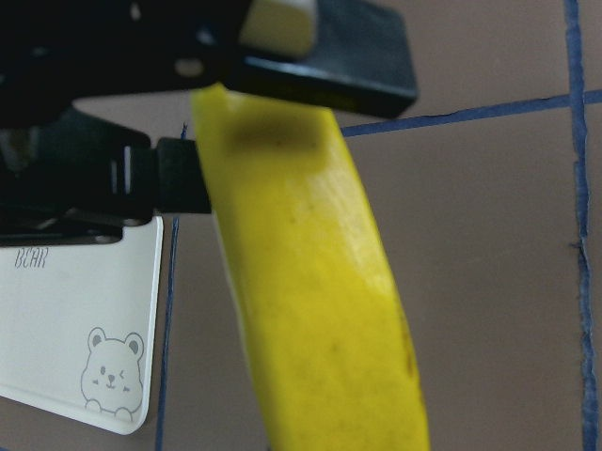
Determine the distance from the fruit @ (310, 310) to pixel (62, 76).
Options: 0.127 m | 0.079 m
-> 0.079 m
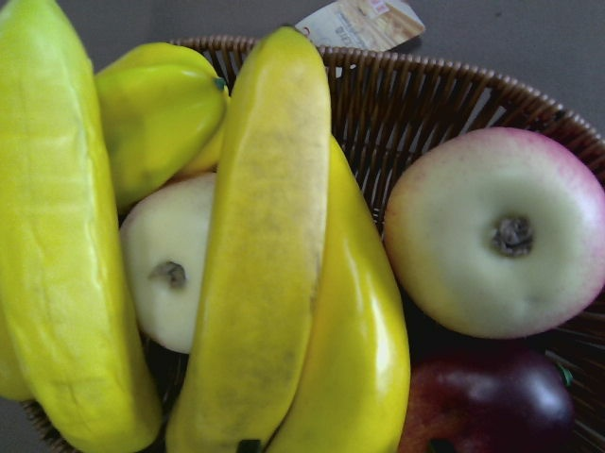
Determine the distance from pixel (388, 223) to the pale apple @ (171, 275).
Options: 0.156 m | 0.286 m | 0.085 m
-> 0.085 m
